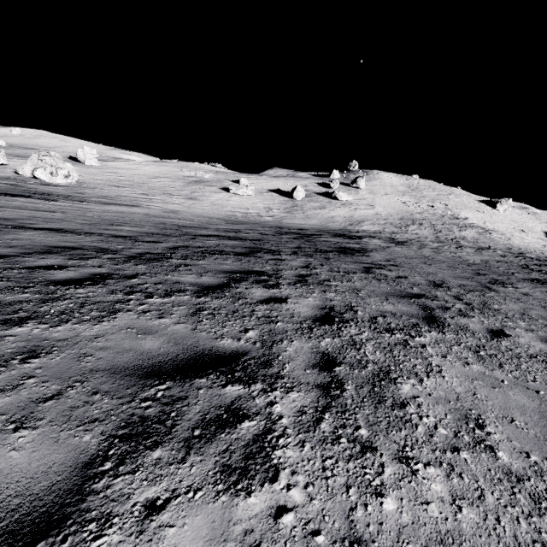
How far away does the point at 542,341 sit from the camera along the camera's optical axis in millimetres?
4926

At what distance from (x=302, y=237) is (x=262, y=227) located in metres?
4.32

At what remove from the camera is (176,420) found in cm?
204

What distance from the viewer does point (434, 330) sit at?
15.3ft

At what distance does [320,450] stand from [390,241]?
2343 centimetres

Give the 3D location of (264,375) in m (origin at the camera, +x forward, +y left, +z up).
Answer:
(2.72, 0.09, -1.02)

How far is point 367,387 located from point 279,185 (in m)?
51.1

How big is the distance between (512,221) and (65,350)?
242 feet

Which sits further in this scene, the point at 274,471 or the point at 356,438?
the point at 356,438

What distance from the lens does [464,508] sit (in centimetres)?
174

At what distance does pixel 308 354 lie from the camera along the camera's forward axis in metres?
3.25

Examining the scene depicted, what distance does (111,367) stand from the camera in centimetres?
250

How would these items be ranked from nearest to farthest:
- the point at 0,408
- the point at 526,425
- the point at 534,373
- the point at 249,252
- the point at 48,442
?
the point at 48,442 → the point at 0,408 → the point at 526,425 → the point at 534,373 → the point at 249,252

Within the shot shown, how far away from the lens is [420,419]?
2455 mm

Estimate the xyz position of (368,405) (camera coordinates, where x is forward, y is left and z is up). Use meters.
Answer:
(2.53, -0.88, -1.22)

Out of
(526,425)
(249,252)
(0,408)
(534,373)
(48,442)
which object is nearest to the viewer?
(48,442)

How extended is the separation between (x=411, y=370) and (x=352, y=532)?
213 centimetres

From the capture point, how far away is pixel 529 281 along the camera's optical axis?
1188cm

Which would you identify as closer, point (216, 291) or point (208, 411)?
point (208, 411)

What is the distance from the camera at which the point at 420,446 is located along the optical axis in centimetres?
216

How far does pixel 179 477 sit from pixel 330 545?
915 millimetres

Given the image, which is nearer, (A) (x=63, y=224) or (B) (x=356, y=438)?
(B) (x=356, y=438)

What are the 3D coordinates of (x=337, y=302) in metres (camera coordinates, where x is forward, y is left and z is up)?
(5.34, -1.24, -0.58)
